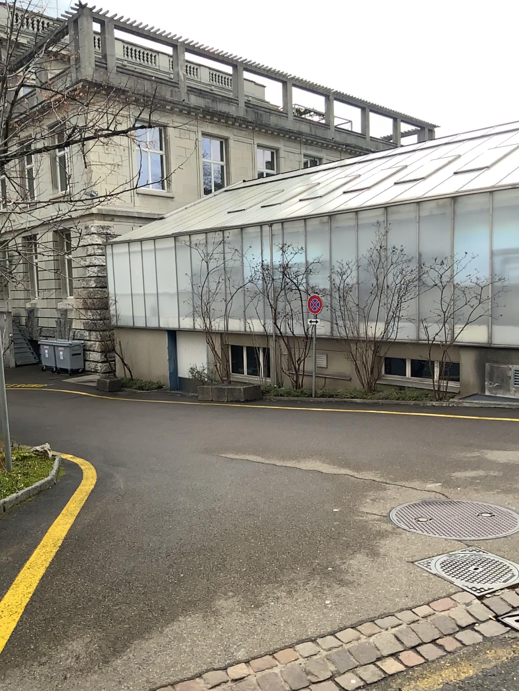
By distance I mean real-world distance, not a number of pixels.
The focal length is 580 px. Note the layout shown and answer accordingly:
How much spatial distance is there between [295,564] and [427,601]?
83 centimetres

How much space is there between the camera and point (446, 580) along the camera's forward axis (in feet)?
10.5

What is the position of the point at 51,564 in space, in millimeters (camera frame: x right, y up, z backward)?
(-1299, -1422, -3609)

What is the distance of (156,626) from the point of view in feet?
9.22

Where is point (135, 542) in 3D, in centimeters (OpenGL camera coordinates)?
(-84, -140, -393)

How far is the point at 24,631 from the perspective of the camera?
2.81 m

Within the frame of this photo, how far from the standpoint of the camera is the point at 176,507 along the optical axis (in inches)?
185

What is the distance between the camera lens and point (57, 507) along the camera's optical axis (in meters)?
4.74

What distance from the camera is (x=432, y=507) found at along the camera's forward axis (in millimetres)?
4457

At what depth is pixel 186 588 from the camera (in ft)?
10.5

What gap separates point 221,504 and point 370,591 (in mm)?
1861

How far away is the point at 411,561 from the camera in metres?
3.48

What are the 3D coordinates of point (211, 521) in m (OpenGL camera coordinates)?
(-0.36, -1.39, -4.35)

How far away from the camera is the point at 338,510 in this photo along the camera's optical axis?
14.7 ft
